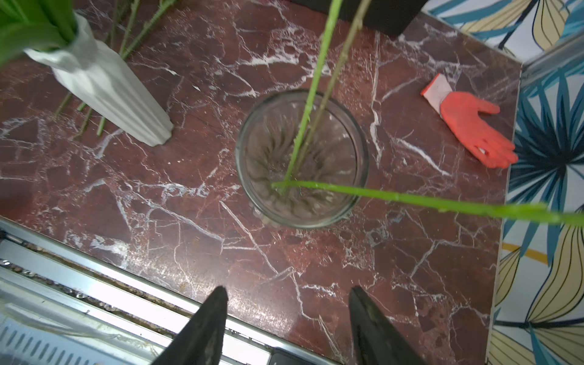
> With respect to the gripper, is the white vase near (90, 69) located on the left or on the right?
left
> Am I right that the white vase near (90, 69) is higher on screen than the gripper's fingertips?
yes
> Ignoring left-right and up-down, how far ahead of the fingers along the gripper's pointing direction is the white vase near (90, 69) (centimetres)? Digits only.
15.4
